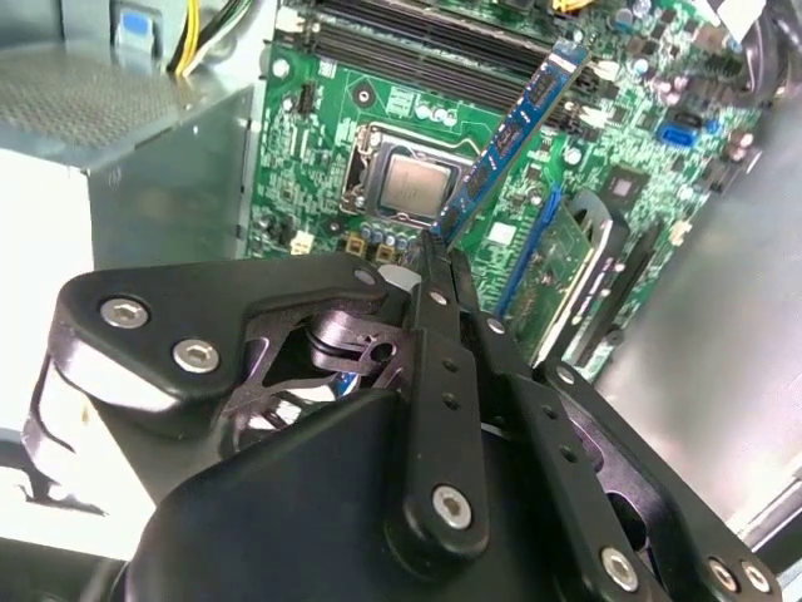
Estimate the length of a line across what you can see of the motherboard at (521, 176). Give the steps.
Physical size ~ 24.7 cm
Edge pixels: (260, 147), (708, 198)
Size in pixels = sqrt((708 - 260)**2 + (198 - 147)**2) = 451 px
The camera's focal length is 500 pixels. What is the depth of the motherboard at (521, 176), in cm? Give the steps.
Depth = focal length * physical size / size in pixels = 500 * 24.7 / 451 = 27.4 cm
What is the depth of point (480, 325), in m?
0.130
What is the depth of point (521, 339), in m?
0.262
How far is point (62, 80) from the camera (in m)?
0.191
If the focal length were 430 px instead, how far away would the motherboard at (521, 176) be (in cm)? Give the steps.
Depth = focal length * physical size / size in pixels = 430 * 24.7 / 451 = 23.5 cm
